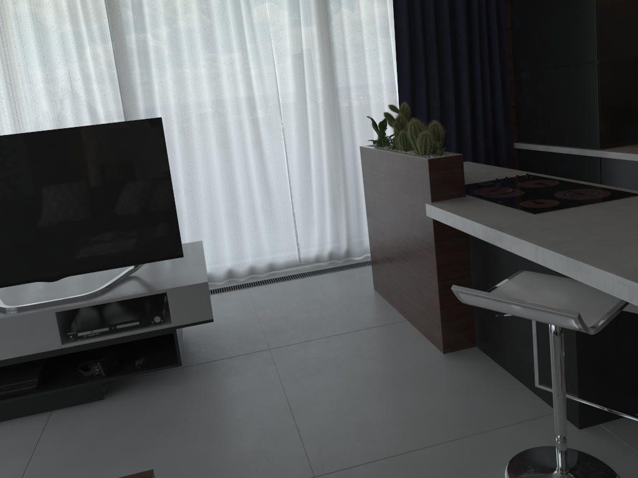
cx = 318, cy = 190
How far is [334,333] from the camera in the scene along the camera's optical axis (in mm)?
3058

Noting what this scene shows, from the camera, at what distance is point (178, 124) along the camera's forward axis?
397 centimetres

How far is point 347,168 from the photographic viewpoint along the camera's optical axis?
169 inches

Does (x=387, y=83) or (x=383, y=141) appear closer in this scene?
(x=383, y=141)

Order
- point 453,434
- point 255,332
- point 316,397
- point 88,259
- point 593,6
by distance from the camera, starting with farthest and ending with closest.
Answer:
point 593,6 > point 255,332 > point 88,259 > point 316,397 > point 453,434

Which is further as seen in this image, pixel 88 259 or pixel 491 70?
pixel 491 70

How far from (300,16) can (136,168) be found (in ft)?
6.56

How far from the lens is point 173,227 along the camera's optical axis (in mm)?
2728

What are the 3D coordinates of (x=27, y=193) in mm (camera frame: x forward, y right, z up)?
(2553, -1351, -15)

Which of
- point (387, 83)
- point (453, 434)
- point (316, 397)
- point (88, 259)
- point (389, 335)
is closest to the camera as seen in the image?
point (453, 434)

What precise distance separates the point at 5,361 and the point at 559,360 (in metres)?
2.26

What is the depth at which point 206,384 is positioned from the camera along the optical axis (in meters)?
2.65

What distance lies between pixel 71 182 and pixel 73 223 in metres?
0.20

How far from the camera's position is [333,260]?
443 centimetres

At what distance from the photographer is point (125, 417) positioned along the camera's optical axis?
2.44m

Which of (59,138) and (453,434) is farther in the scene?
(59,138)

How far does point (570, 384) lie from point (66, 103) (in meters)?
3.48

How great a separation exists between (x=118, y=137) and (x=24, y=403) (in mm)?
1300

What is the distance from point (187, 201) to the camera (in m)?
4.05

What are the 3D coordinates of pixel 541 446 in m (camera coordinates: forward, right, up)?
(1.94, 0.78, -0.90)

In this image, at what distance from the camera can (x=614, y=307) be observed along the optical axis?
1.52m

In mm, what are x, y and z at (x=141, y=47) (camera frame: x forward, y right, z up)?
(3761, -1212, 974)

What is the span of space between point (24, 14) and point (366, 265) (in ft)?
9.76
